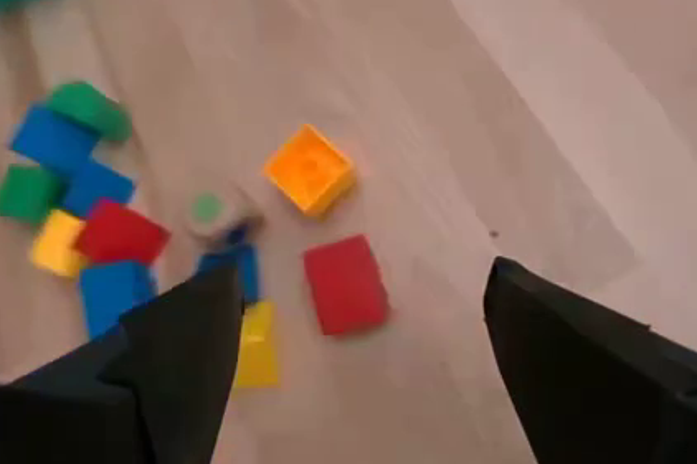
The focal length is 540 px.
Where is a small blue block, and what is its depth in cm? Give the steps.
Location: (55, 142)
Edges: (21, 125), (88, 158)
Size in the image = √((88 - 21)² + (158 - 125)²) = 75 px
Actual size ≈ 4.1 cm
Depth = focal length · actual size / size in the image = 540 · 4.1 / 75 = 29.5 cm
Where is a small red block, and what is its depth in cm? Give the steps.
Location: (347, 291)
Edges: (333, 244), (359, 331)
Size in the image = √((359 - 333)² + (331 - 244)²) = 91 px
Actual size ≈ 4.1 cm
Depth = focal length · actual size / size in the image = 540 · 4.1 / 91 = 24.3 cm
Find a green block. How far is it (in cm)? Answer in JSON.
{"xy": [76, 99], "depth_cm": 29.9}
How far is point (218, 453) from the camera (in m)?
0.253
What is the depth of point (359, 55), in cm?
29.5
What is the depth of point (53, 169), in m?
0.311
